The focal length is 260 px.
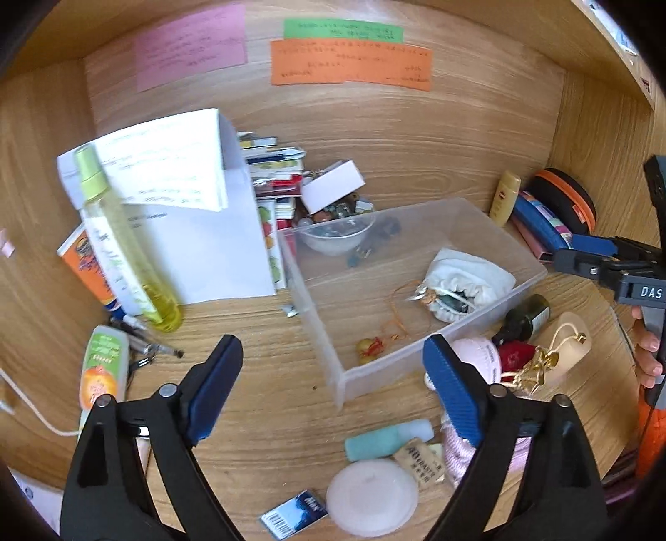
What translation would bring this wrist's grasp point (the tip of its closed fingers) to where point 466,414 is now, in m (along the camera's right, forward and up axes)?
(0.043, -0.066, -0.012)

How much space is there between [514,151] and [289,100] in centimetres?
39.5

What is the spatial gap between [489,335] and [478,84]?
0.354m

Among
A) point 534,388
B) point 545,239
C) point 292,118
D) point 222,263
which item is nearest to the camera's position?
point 534,388

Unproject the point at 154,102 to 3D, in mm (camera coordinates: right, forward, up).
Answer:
(-224, 208, 210)

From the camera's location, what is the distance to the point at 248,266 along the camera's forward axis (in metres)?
0.258

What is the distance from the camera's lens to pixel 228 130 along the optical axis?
0.465 ft

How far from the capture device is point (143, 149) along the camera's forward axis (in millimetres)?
126

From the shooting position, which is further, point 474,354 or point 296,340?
point 296,340

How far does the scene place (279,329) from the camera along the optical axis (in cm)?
25.6

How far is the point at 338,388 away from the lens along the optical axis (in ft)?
0.518

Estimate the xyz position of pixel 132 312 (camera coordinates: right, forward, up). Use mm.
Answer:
(-255, 247, -53)

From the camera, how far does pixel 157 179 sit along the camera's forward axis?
5.68 inches

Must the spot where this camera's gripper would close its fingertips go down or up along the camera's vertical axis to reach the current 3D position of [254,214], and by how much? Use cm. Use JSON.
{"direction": "up", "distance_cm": 8.4}

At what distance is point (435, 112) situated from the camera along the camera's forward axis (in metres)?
0.293

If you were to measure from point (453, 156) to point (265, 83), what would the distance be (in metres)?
0.296

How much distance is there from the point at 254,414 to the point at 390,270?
226 mm

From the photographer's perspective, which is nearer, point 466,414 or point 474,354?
point 466,414

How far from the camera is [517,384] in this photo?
0.533ft

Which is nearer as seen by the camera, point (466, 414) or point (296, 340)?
point (466, 414)

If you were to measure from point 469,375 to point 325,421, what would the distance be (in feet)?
0.504

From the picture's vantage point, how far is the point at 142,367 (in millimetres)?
208

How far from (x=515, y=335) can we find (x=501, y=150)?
1.066ft

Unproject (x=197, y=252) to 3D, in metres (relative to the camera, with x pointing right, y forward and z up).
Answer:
(-0.139, 0.234, 0.018)

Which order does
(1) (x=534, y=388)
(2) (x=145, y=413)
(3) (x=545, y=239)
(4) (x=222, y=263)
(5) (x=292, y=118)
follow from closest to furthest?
(2) (x=145, y=413), (1) (x=534, y=388), (4) (x=222, y=263), (5) (x=292, y=118), (3) (x=545, y=239)

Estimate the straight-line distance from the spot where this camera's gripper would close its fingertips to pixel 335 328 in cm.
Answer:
13.0

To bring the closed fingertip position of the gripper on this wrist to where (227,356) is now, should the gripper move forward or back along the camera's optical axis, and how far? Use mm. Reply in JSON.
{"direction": "back", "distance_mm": 40}
